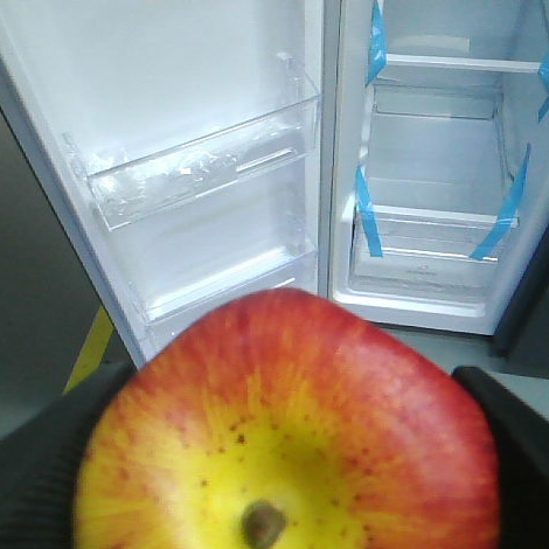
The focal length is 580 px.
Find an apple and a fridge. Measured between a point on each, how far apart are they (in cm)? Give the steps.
Apple: pixel (286, 432), depth ~ 8.8 cm
Fridge: pixel (250, 174), depth ~ 70.4 cm
Difference in the image plane ~ 14.3 cm
Depth difference = 70.4 - 8.8 = 61.6 cm
Distance = sqrt(difference in the image plane**2 + depth difference**2) = sqrt(14.3**2 + 61.6**2) = 63.2 cm
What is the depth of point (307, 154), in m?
0.793
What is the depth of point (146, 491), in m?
0.083
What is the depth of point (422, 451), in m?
0.085
